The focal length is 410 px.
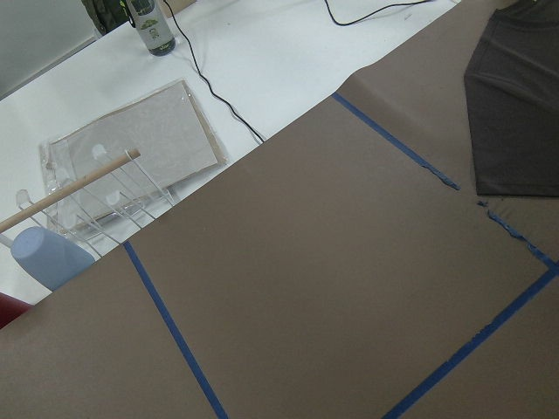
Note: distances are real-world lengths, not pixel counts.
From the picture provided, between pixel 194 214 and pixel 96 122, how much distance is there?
45.5 cm

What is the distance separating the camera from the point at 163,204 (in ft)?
2.449

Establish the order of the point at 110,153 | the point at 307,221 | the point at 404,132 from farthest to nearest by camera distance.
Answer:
1. the point at 110,153
2. the point at 404,132
3. the point at 307,221

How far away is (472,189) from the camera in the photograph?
0.534 meters

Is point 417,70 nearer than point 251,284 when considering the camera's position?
No

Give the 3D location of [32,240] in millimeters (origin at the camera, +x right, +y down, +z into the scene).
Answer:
(-344, 40, 564)

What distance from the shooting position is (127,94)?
3.072ft

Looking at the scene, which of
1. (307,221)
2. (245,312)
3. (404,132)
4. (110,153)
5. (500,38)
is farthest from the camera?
(110,153)

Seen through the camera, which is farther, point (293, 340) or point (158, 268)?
point (158, 268)

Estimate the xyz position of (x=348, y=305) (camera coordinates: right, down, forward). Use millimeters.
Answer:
(83, 114, 495)

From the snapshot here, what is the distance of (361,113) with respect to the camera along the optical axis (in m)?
0.633

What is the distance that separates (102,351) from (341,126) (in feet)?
1.526

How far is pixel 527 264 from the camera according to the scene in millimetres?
473

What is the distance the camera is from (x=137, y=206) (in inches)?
29.24

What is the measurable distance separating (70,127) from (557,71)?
944mm

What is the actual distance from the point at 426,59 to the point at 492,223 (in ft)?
1.001

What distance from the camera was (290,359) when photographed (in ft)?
1.568

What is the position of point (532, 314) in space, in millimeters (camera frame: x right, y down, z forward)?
(278, 113, 446)

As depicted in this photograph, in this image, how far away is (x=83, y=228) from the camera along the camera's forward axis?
748 mm

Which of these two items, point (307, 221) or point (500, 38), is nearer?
point (307, 221)

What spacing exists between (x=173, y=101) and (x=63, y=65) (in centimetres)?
39.1

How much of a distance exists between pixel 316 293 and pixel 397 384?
0.448 feet

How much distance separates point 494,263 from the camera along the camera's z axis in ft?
1.581
